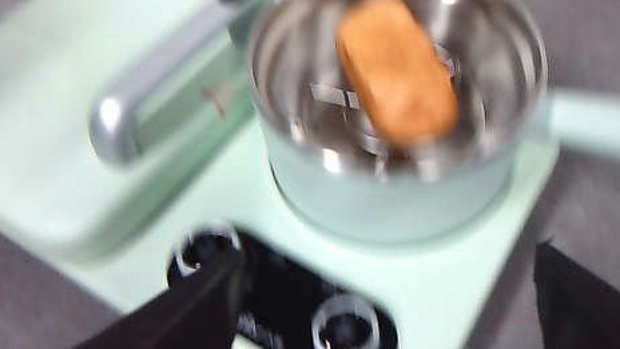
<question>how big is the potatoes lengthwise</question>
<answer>Roughly 9.2 centimeters</answer>
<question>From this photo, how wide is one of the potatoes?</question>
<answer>Roughly 4.9 centimeters</answer>
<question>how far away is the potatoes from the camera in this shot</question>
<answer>Roughly 32.0 centimeters</answer>
